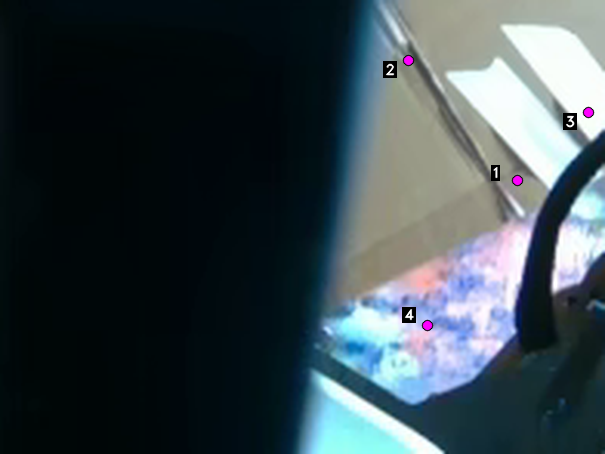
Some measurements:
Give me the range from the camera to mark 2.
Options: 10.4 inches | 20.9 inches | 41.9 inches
41.9 inches
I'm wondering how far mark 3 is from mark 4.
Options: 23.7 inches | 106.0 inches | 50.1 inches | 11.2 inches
11.2 inches
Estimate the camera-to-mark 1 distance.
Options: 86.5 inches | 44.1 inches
44.1 inches
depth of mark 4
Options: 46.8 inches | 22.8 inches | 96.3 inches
46.8 inches
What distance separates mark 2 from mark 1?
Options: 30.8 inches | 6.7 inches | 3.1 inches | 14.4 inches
6.7 inches
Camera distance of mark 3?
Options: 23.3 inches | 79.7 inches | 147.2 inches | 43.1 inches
43.1 inches
